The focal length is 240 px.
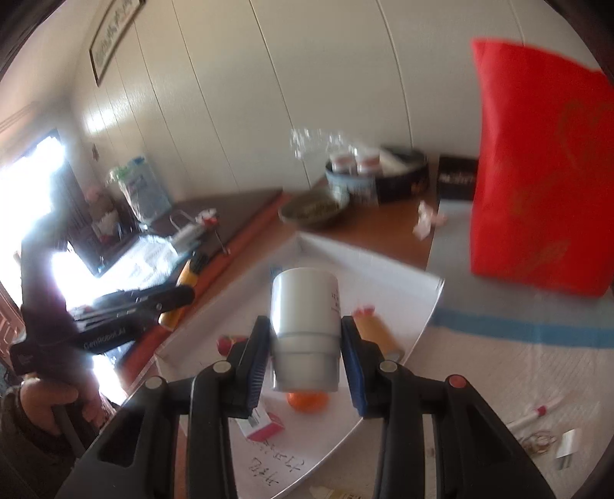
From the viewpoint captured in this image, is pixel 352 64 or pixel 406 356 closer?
pixel 406 356

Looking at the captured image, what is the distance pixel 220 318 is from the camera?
13.14 inches

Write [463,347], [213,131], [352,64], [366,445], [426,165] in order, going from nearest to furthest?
[366,445] < [463,347] < [426,165] < [352,64] < [213,131]

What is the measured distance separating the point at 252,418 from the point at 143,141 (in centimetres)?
172.2

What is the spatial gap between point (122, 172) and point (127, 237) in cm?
104.6

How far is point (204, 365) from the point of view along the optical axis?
11.10 inches

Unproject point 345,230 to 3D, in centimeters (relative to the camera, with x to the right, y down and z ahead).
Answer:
(7.5, -5.4, 43.9)

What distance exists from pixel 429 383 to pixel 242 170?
1.062 metres

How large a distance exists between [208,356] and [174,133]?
1224 millimetres

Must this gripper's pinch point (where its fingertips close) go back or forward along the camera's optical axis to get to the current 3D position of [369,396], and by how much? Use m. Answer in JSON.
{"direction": "back", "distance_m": 0.062}

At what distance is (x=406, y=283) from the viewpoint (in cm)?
28.1

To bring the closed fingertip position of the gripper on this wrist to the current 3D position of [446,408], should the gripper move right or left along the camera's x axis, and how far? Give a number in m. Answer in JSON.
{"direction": "right", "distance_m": 0.045}

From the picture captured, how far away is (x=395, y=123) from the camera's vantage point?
0.565 meters

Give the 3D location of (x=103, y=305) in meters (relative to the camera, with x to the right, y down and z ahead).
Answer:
(-0.184, 0.043, 0.155)

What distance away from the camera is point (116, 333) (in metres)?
0.108

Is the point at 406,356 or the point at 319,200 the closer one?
the point at 406,356

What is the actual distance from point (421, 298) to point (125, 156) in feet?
7.312

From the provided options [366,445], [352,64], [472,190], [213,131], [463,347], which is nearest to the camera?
[366,445]

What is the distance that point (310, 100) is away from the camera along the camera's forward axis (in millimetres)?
632

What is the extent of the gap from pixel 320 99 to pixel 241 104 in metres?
0.328

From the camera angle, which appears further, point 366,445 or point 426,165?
point 426,165

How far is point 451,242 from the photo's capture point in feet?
1.102

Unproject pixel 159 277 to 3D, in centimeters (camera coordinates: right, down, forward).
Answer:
(-46.0, 5.8, 64.6)

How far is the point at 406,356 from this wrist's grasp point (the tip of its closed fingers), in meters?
0.123

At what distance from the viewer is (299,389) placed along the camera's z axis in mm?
90

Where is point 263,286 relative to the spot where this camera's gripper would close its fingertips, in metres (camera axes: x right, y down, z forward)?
(-0.067, 0.007, 0.245)

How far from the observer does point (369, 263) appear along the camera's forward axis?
1.033 ft
